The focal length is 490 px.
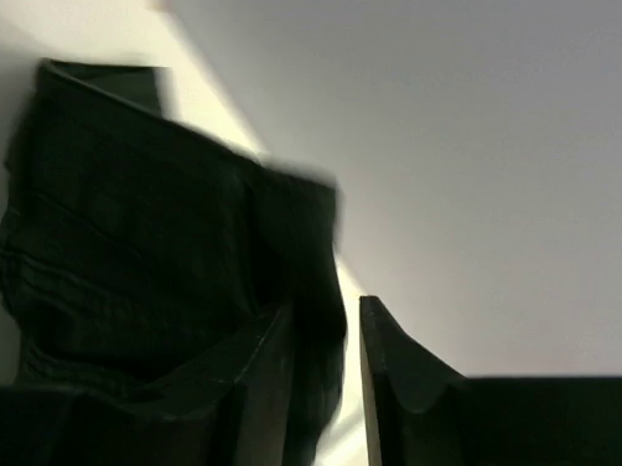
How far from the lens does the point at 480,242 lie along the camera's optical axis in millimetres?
440

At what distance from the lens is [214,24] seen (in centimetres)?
36.0

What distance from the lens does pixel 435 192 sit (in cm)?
40.9

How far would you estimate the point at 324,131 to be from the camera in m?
0.41

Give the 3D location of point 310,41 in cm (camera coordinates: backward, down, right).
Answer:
(-33.2, -13.0, 0.0)

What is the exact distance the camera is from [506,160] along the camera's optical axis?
1.111 ft

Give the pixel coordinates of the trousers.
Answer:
(156, 242)

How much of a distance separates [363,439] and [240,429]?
0.58 m

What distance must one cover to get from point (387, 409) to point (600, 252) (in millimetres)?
377

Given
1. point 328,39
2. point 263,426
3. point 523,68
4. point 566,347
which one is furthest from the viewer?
point 566,347

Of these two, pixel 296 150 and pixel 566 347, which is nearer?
pixel 296 150

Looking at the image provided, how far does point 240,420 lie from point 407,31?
0.892ft

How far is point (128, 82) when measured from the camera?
1.016ft

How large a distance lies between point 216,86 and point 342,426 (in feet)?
1.42

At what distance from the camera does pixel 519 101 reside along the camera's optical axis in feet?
0.96

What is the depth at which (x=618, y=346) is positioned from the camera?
48.8 cm

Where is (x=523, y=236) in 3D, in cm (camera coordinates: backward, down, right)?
(-40.3, 0.3, 18.2)

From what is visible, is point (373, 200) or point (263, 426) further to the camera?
point (373, 200)
